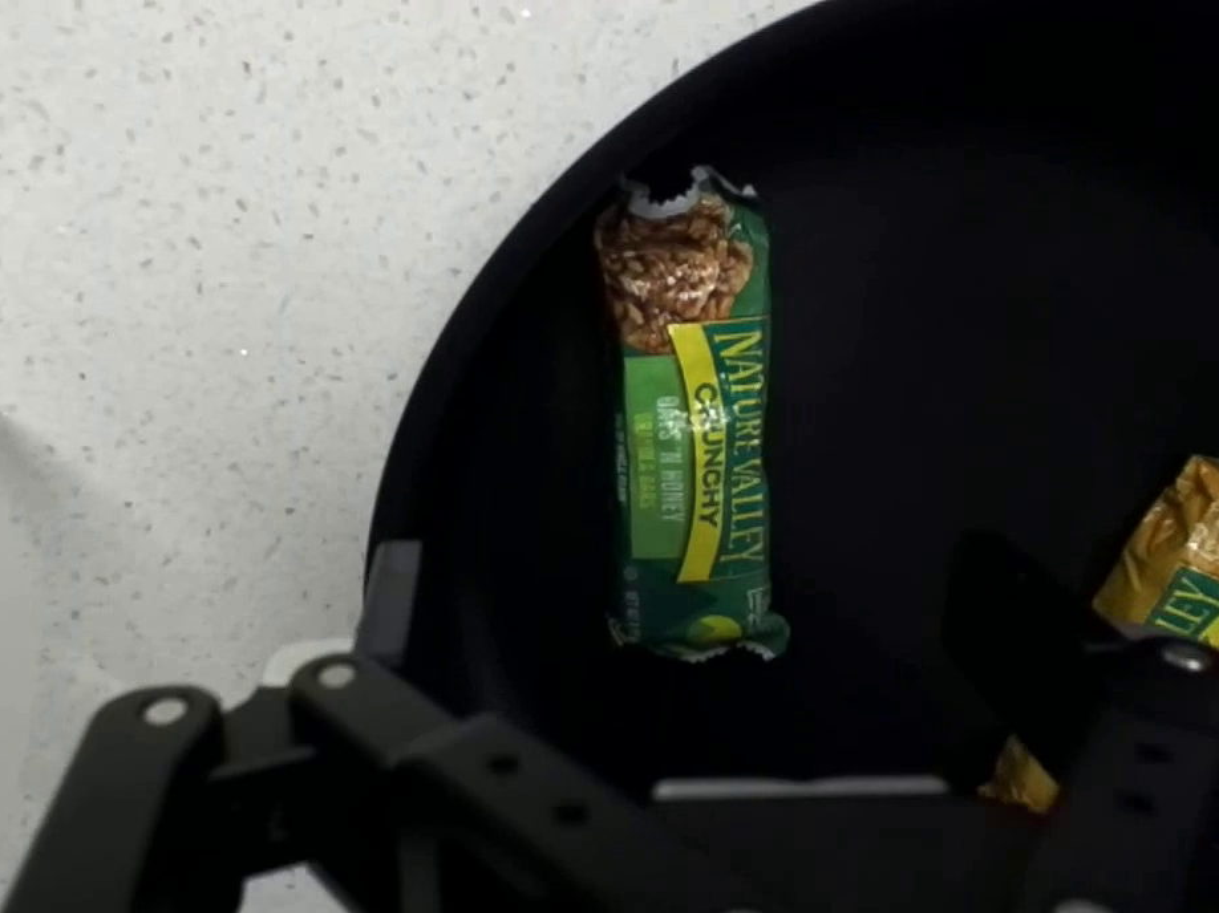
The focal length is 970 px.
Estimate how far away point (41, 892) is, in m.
0.081
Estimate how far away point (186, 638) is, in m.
0.282
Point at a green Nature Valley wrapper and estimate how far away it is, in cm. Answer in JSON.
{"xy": [683, 247], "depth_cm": 22.3}
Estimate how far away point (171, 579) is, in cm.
27.6
